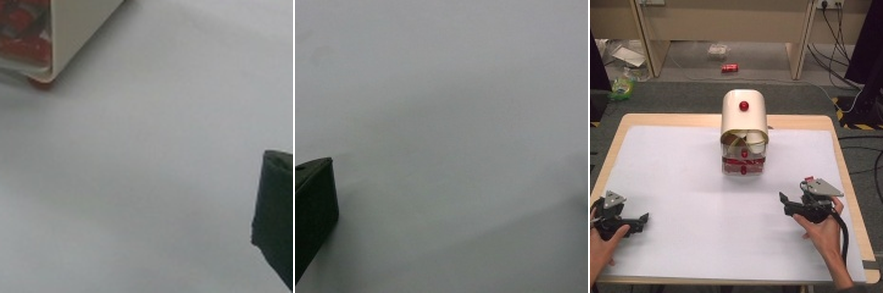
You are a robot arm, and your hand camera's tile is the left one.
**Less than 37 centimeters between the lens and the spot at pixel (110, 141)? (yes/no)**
yes

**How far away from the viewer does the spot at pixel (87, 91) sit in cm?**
23.1 centimeters

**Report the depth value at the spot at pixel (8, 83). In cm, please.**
22.7 centimeters

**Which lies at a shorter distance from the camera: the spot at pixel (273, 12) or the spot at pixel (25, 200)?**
the spot at pixel (25, 200)

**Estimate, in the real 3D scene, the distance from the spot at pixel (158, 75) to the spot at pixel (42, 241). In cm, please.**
12.7 centimeters

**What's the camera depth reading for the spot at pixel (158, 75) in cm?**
24.8 centimeters

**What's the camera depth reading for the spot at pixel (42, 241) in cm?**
16.4 centimeters

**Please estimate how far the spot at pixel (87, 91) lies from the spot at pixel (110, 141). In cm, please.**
4.1 centimeters

